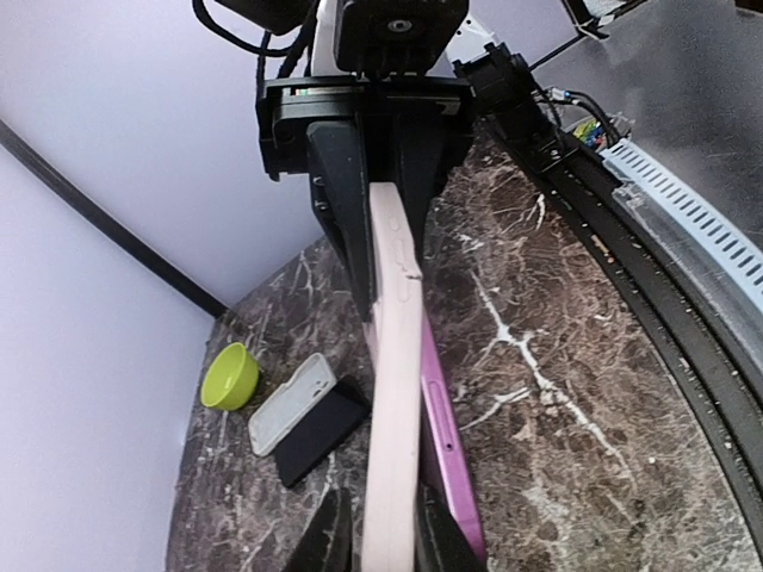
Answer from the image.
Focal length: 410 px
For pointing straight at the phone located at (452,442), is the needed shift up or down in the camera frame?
Up.
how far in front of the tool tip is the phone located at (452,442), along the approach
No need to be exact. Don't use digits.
One centimetre.
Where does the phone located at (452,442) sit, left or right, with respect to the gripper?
Right.
